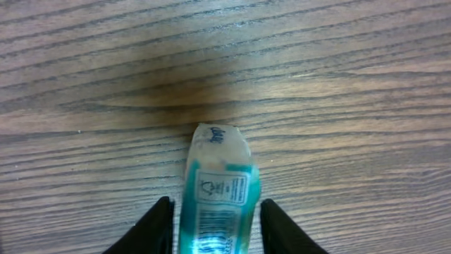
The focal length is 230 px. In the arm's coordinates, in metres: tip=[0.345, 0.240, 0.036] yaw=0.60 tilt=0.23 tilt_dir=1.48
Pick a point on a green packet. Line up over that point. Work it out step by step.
Green packet: at (221, 193)
Spot straight below the gripper: (223, 209)
Error right in the image ≈ -0.003 m
Error up in the image ≈ 0.018 m
Image right, in the arm's axes = (cos(yaw), sin(yaw)) = (cos(0.60), sin(0.60)) = (0.825, 0.565)
Image up, in the arm's axes = (-sin(yaw), cos(yaw)) = (-0.565, 0.825)
Move = error right * image right + error up * image up = -0.003 * (0.825, 0.565) + 0.018 * (-0.565, 0.825) = (-0.013, 0.013) m
New position = tip + move = (0.345, 0.240) + (-0.013, 0.013) = (0.332, 0.253) m
Length of the move = sqrt((-0.013)^2 + 0.013^2) = 0.018 m
Lined up already (within 0.02 m)? 0.018 < 0.02, so yes
